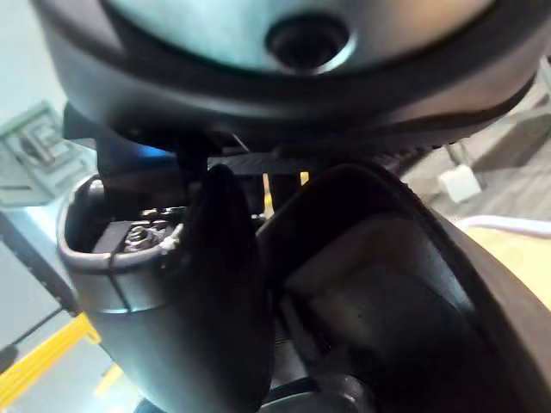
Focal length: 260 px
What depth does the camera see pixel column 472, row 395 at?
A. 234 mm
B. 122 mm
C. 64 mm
C.
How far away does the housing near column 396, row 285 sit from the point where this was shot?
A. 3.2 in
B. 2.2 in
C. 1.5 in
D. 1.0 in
A.
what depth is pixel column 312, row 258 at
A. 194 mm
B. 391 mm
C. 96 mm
C.
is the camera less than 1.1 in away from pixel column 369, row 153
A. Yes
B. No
B.
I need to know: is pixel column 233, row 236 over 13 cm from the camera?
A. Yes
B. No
B.
